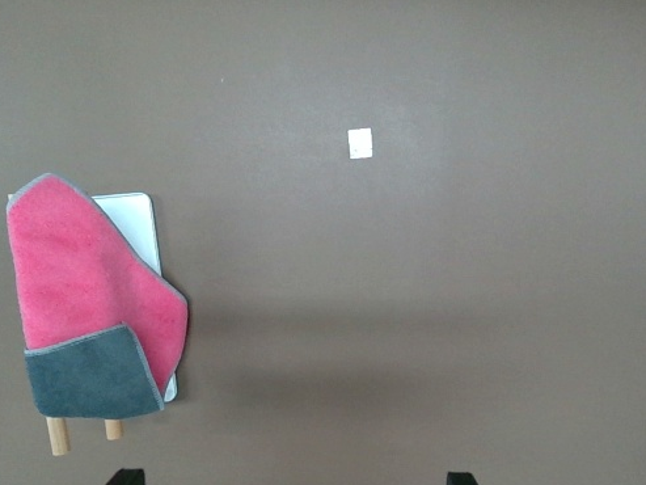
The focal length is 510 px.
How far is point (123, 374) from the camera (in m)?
0.489
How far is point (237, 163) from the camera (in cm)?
55.2
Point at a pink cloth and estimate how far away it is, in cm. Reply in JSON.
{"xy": [83, 282], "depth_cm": 46.7}
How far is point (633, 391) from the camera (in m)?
0.578
